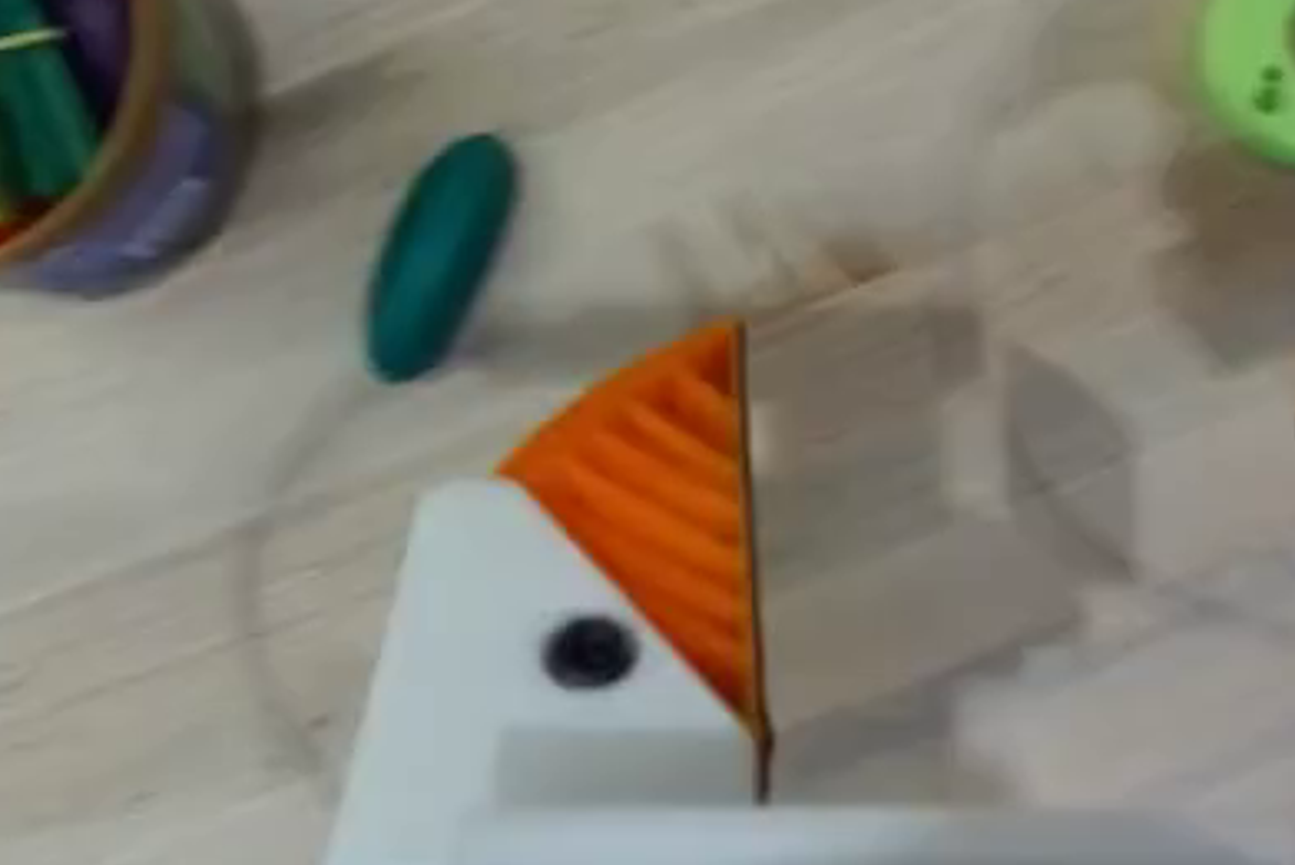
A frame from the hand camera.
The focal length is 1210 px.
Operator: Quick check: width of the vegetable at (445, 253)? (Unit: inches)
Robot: 1.4in.
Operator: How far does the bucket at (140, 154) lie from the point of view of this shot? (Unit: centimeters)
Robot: 36.4cm.
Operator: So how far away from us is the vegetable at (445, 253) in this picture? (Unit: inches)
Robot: 16.0in.
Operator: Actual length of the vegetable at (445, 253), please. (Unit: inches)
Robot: 3.6in.
